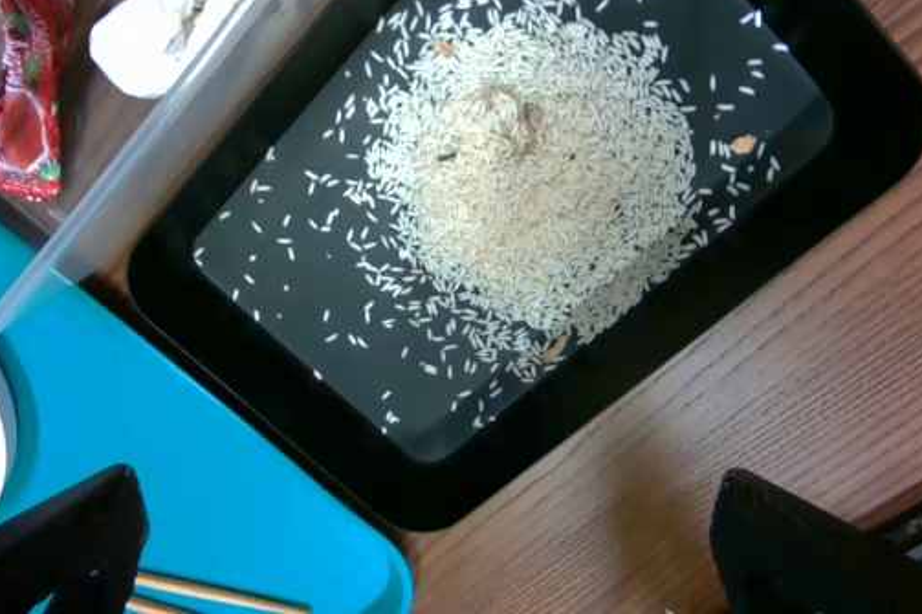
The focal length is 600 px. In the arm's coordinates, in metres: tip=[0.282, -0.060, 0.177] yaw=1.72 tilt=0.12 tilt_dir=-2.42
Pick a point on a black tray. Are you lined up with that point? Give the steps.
Black tray: at (844, 134)
Spot straight below the gripper: (454, 228)
Gap right in the image ≈ 0.158 m
Gap up in the image ≈ 0.044 m
Image right, in the arm's axes = (cos(yaw), sin(yaw)) = (cos(1.72), sin(1.72)) = (-0.149, 0.989)
Image up, in the arm's axes = (-sin(yaw), cos(yaw)) = (-0.989, -0.149)
Move = gap right × image right + gap up × image up = 0.158 × (-0.149, 0.989) + 0.044 × (-0.989, -0.149) = (-0.067, 0.150) m
New position = tip + move = (0.282, -0.060) + (-0.067, 0.150) = (0.215, 0.090) m
Length of the move = √((-0.067)² + 0.150²) = 0.164 m
Lined up (within 0.02 m)? 0.164 ≥ 0.02, so no
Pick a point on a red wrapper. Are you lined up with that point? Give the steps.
Red wrapper: at (0, 156)
Spot straight below the gripper: (454, 228)
Gap right in the image ≈ -0.204 m
Gap up in the image ≈ 0.031 m
Image right, in the arm's axes = (cos(yaw), sin(yaw)) = (cos(1.72), sin(1.72)) = (-0.149, 0.989)
Image up, in the arm's axes = (-sin(yaw), cos(yaw)) = (-0.989, -0.149)
Move = gap right × image right + gap up × image up = -0.204 × (-0.149, 0.989) + 0.031 × (-0.989, -0.149) = (0.000, -0.206) m
New position = tip + move = (0.282, -0.060) + (0.000, -0.206) = (0.282, -0.266) m
Length of the move = √(0.000² + (-0.206)²) = 0.206 m
Lined up (within 0.02 m)? 0.206 ≥ 0.02, so no
